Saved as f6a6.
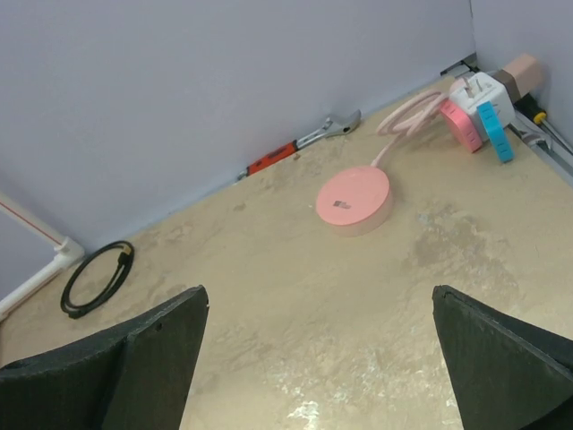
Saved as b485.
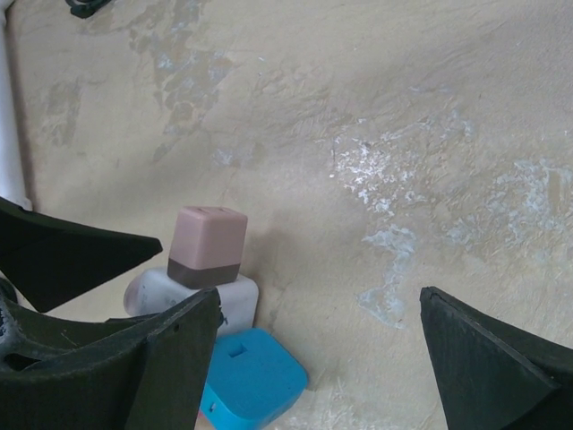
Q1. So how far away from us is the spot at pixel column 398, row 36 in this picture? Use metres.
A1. 0.245 meters.

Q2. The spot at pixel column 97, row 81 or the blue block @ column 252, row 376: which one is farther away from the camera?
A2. The spot at pixel column 97, row 81.

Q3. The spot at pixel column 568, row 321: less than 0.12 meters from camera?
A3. No.

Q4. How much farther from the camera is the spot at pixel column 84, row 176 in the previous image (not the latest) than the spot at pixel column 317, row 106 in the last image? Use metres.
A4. 0.438 meters.

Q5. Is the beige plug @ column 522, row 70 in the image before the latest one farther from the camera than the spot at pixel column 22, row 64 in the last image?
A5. No.

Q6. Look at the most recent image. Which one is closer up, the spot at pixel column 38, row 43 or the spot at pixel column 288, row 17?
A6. The spot at pixel column 288, row 17.

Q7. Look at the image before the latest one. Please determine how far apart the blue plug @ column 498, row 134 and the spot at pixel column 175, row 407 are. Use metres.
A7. 0.427 meters.

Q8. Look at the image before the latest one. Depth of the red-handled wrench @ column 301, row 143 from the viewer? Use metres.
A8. 0.674 meters.

